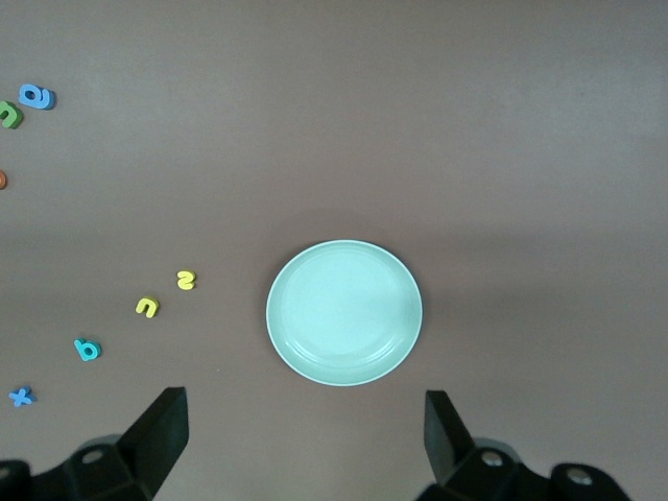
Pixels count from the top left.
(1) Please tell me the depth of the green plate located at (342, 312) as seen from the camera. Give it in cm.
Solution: Somewhere near 53.2cm.
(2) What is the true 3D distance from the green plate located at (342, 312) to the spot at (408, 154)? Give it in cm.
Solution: I get 21.7cm.
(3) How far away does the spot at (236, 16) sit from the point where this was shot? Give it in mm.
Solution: 454mm, roughly.
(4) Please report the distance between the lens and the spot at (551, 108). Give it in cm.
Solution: The spot at (551, 108) sits about 48.2cm away.
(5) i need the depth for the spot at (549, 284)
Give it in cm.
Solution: Somewhere near 53.0cm.
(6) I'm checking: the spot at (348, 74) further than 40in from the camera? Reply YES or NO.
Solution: NO
